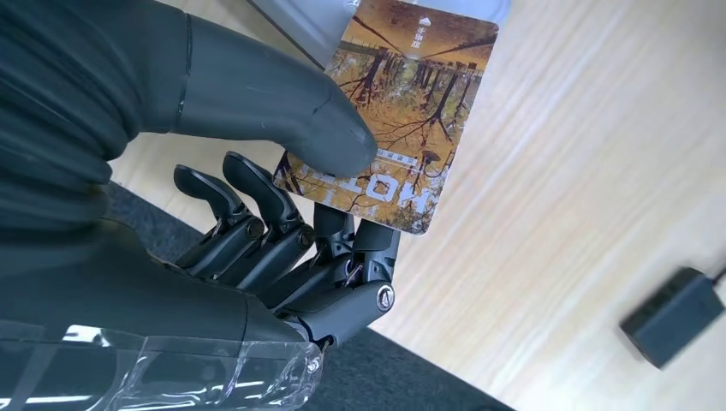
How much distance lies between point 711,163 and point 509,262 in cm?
16.0

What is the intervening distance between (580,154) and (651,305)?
139 millimetres

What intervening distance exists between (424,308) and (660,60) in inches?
8.39

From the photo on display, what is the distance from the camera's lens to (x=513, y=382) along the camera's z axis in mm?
275

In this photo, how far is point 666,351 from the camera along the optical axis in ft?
0.916

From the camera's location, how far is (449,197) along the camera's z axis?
0.730 ft

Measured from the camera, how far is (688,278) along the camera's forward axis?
0.266 m

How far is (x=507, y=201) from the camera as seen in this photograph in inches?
9.14

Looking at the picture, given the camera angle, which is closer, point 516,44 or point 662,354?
point 516,44

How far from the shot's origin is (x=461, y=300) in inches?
9.64

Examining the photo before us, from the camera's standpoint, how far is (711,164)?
0.254 m

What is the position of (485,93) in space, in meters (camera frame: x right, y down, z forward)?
(0.071, -0.067, 0.211)

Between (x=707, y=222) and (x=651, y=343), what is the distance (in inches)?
3.89

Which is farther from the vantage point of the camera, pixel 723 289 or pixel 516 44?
pixel 723 289

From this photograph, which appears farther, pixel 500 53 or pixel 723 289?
pixel 723 289

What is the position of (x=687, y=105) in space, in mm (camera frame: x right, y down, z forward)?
(212, -68, 237)

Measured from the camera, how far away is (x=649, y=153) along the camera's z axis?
24.2 centimetres

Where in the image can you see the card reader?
(302, 19)
